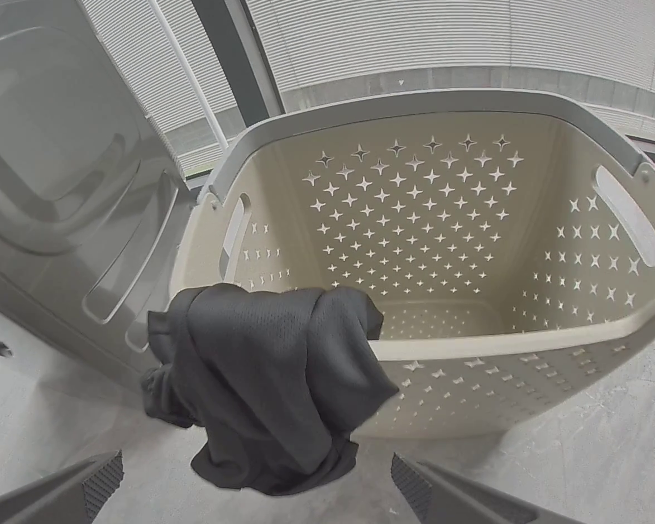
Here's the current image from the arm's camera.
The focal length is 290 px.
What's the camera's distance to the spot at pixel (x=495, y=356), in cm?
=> 14.7 cm
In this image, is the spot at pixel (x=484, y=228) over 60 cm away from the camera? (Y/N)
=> N
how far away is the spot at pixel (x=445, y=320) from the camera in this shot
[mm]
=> 490 mm
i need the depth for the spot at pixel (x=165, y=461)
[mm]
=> 368 mm
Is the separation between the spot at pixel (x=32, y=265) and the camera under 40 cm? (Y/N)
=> Y
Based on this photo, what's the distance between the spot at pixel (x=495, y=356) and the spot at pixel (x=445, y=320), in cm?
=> 36.4 cm
